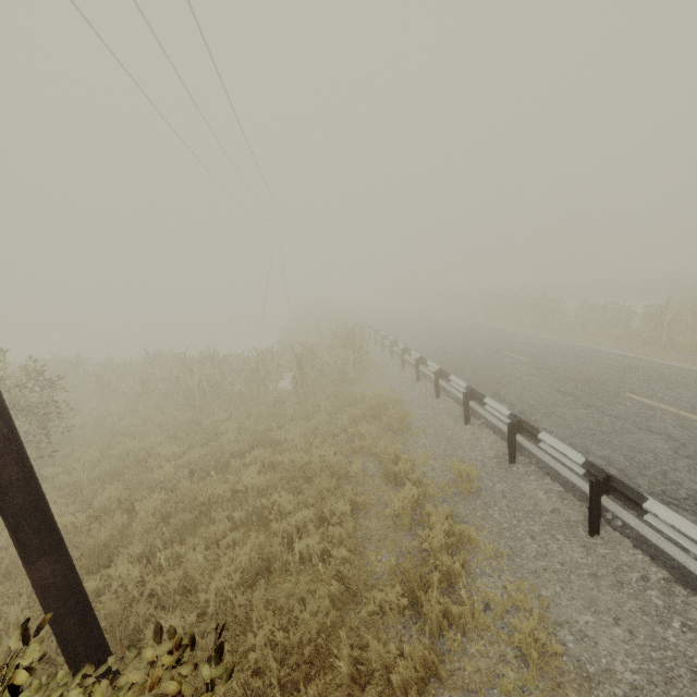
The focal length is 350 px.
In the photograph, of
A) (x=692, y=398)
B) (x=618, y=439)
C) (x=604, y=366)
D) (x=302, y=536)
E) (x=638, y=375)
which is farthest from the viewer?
(x=604, y=366)

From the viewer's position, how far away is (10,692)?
1.59 metres

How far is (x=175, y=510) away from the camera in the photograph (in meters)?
6.62

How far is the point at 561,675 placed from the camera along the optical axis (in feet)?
10.9

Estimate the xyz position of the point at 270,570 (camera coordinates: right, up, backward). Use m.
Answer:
(-1.09, -3.11, -4.88)

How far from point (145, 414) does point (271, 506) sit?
714cm

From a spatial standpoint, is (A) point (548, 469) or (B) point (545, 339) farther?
(B) point (545, 339)

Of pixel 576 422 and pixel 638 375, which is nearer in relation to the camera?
pixel 576 422

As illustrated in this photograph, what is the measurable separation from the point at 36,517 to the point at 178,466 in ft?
19.0

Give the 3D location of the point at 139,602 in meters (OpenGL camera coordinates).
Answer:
(-2.54, -3.10, -4.24)

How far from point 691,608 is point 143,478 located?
28.6ft

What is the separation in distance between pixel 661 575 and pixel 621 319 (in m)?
17.6

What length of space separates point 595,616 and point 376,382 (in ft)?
31.0

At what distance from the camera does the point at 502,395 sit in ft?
32.7

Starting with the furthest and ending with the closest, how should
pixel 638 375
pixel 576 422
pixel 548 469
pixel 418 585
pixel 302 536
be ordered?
pixel 638 375
pixel 576 422
pixel 548 469
pixel 302 536
pixel 418 585

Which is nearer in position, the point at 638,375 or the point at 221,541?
the point at 221,541

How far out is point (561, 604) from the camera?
400 cm

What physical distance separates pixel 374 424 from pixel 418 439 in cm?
133

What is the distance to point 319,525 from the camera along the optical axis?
19.5 ft

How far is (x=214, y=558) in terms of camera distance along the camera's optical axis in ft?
17.2

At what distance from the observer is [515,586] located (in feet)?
14.1

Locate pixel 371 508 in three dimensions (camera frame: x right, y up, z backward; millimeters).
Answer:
(411, -2799, -6113)
